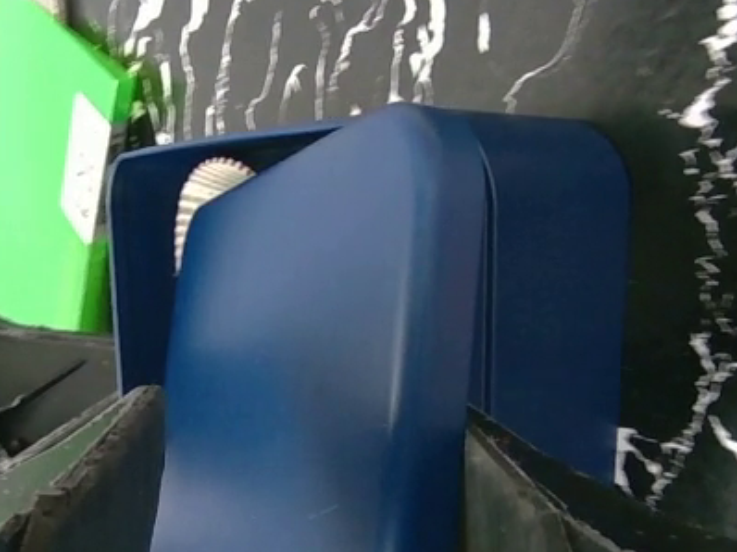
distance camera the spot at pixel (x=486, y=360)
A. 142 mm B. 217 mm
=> A.
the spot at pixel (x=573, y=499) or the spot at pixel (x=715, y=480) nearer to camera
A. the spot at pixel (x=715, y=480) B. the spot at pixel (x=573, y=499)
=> B.
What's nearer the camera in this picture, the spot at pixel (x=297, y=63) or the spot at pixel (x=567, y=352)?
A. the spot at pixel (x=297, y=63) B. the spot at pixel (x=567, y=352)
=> B.
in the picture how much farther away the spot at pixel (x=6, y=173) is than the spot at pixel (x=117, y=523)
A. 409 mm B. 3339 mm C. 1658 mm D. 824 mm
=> A.
